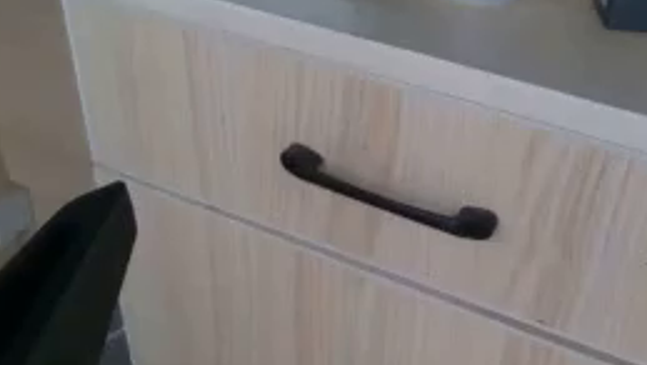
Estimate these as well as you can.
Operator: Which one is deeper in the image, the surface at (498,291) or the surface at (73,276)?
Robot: the surface at (498,291)
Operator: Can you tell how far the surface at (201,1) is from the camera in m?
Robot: roughly 0.457 m
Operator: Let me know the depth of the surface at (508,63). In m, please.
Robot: roughly 0.401 m
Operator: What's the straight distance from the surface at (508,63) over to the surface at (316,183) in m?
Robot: roughly 0.124 m
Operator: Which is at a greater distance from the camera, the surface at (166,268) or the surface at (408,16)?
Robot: the surface at (166,268)
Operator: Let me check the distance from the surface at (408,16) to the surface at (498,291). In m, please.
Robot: roughly 0.158 m
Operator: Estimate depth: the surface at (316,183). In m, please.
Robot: roughly 0.453 m
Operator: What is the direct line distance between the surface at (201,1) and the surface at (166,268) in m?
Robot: roughly 0.232 m
